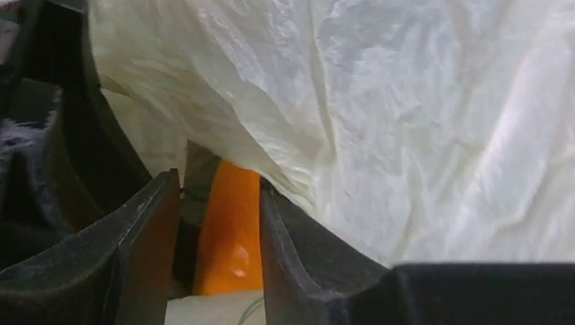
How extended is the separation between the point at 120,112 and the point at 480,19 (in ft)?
0.47

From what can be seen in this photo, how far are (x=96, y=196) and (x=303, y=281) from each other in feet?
0.49

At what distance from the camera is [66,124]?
0.552 feet

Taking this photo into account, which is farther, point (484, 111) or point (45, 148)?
point (484, 111)

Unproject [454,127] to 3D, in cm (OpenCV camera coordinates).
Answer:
(5.9, -1.3, 18.0)

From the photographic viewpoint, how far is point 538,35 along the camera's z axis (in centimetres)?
19.2

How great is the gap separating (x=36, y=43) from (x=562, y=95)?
0.18m

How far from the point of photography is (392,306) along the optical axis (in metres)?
0.04

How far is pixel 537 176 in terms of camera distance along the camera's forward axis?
178mm

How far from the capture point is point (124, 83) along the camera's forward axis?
179 mm

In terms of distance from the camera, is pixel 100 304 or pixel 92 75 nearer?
pixel 100 304

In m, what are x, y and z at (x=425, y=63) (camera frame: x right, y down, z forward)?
(0.050, -0.037, 0.183)

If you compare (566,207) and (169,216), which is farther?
(566,207)

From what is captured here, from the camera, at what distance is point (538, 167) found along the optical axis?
0.18 metres

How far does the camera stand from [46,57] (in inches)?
5.84

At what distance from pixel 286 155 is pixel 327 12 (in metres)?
0.06

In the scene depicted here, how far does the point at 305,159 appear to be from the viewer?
0.17 m

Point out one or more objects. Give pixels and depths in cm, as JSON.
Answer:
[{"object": "bag", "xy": [424, 58], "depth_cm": 18.3}]
